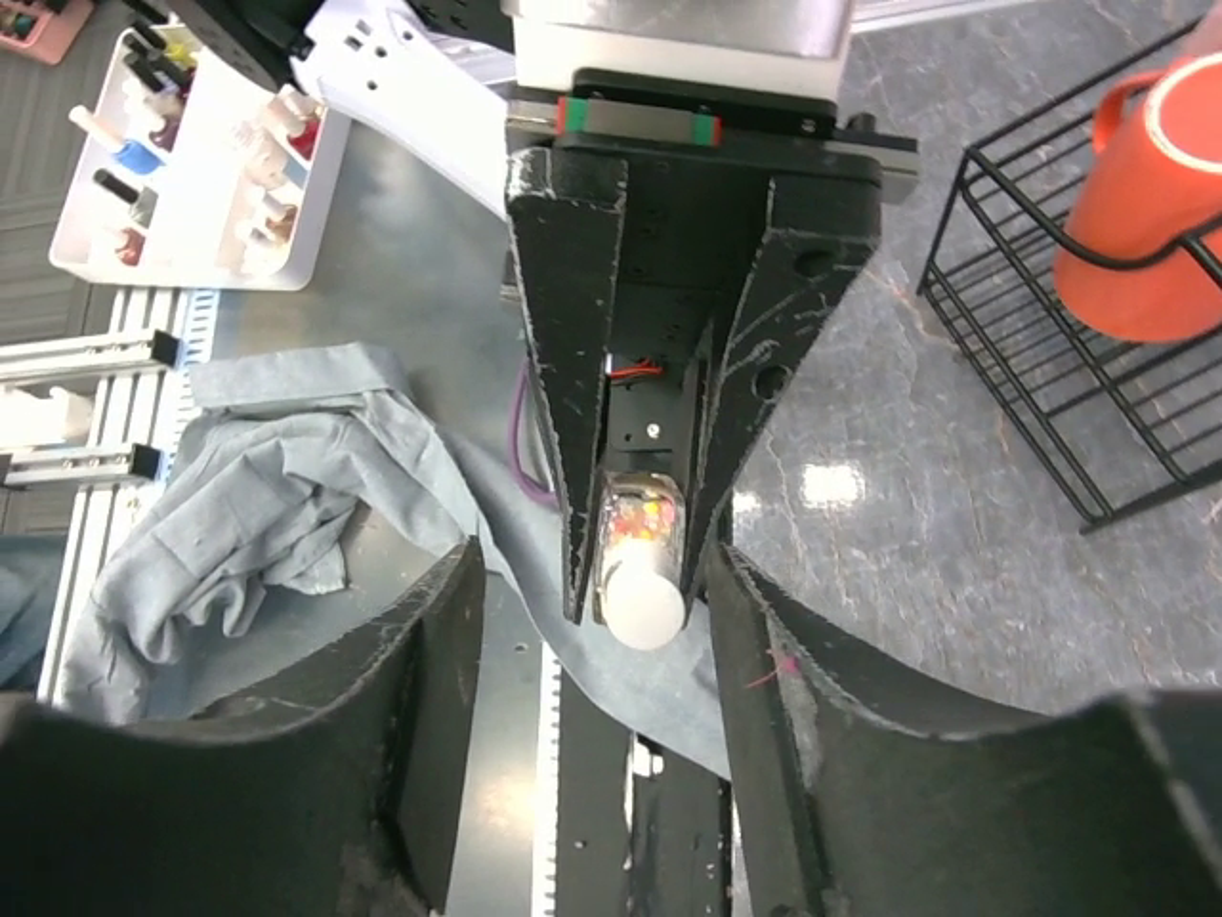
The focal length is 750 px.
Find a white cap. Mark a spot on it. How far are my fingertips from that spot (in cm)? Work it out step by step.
Where the fingertips would meet: pixel (597, 565), depth ~ 14.9 cm
White cap: pixel (642, 602), depth ~ 14.6 cm
Forward = object depth - fingertip depth = 14.6 - 14.9 = -0.3 cm
Right of the fingertips ~ 0.9 cm
Down from the fingertips ~ 0.7 cm
Total distance = sqrt(forward**2 + right**2 + down**2) = sqrt((-0.3)**2 + 0.9**2 + 0.7**2) = 1.2 cm
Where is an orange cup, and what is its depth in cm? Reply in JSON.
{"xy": [1152, 186], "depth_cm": 28.6}
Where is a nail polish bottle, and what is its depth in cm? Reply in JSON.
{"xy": [128, 153], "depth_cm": 69.9}
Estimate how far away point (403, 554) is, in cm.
58.4
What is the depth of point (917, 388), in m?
0.520
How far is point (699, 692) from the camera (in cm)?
45.6
